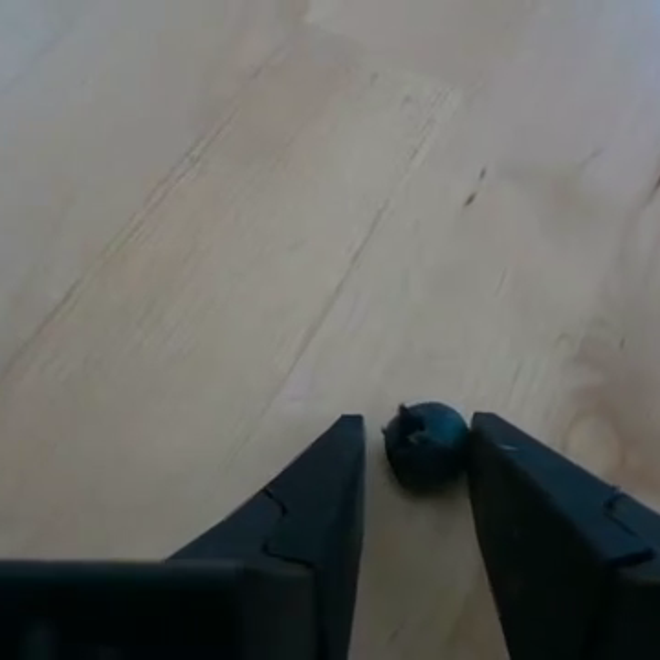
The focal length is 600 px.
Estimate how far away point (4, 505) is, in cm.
9.9
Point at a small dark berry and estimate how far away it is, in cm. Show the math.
Pixel: (424, 446)
Edge pixels: (426, 402), (426, 494)
Size in pixels = 494 - 402 = 92 px
Real size ≈ 1.6 cm
Depth = focal length * real size / size in pixels = 600 * 1.6 / 92 = 10.4 cm
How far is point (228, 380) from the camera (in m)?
0.109
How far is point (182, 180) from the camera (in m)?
0.124
